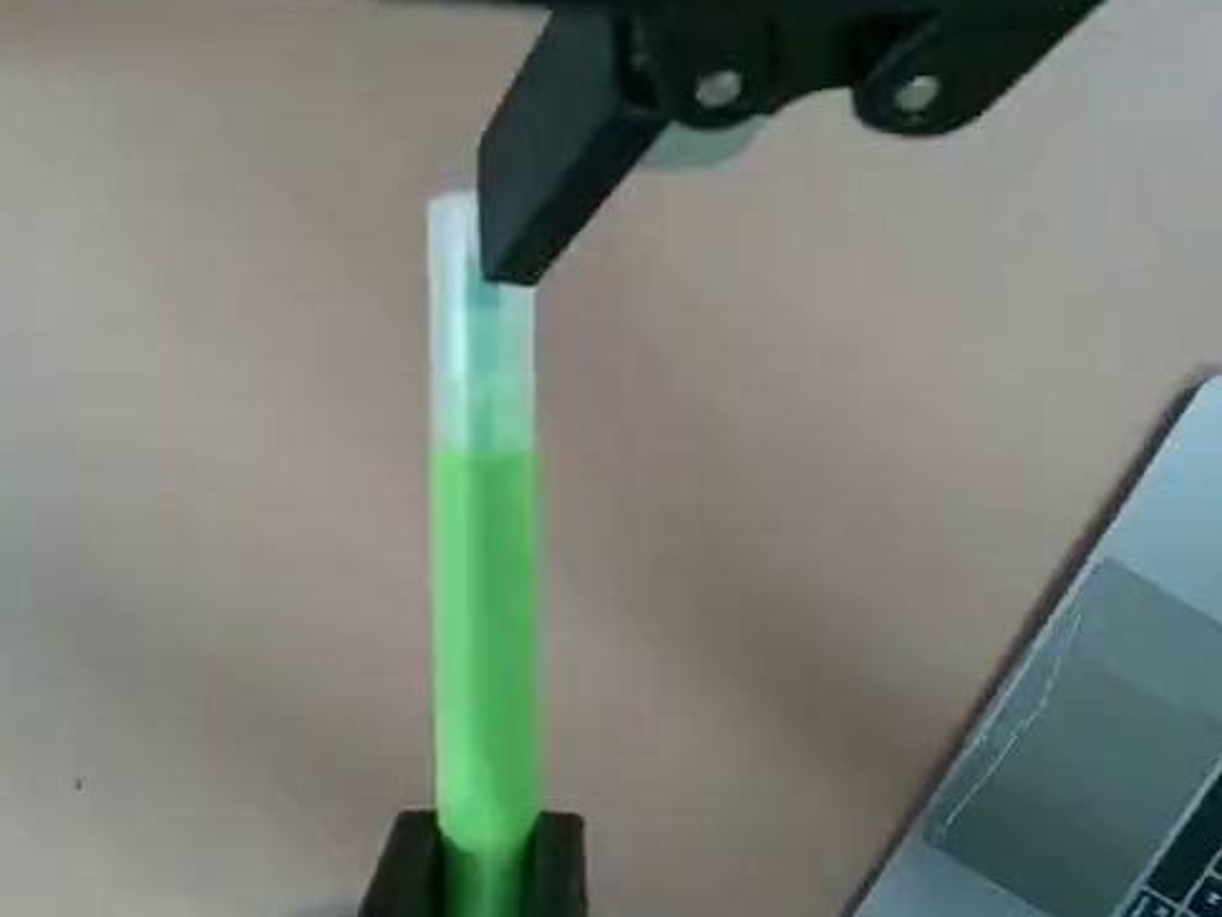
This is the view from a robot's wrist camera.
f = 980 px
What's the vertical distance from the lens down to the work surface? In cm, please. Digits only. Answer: 40.1
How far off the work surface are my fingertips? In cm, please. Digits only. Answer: 25.1
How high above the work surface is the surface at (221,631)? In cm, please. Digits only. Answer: 0.0
